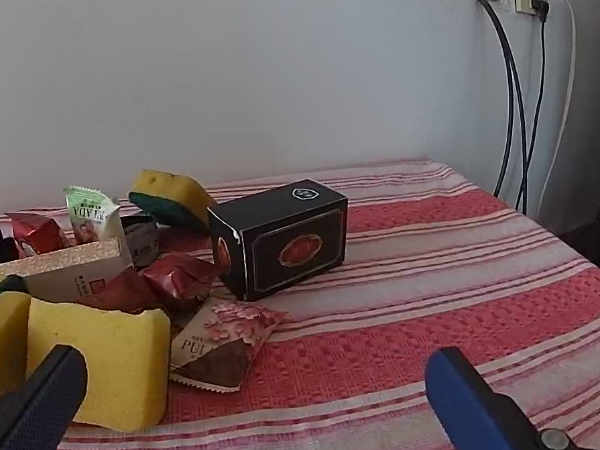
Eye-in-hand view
A ruler laid along the dark box seen at (274, 238) would read about 3.8 in.
Measured across, the dark box seen at (274, 238) comes to 2.7 in.
The z-distance from the camera to the pink floral packet seen at (218, 344) is 8.7 in.
